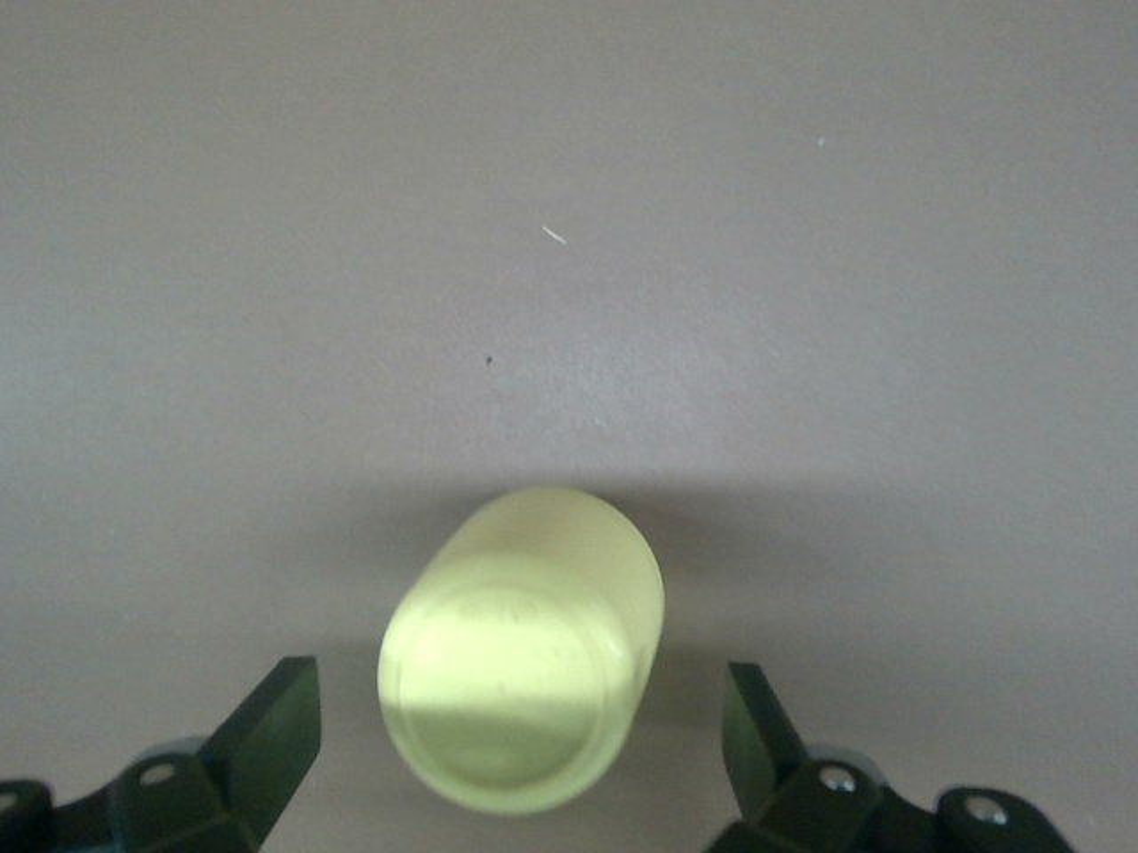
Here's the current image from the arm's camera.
the yellow cup width (real) = 0.055 meters.
